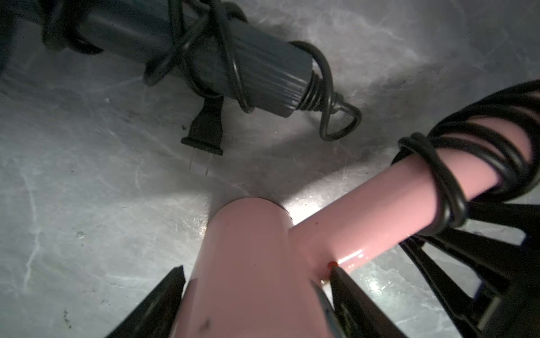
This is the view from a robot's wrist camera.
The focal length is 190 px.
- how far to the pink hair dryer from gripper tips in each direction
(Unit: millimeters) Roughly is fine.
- Estimate: 89 millimeters to the right, 45 millimeters up and 14 millimeters forward.
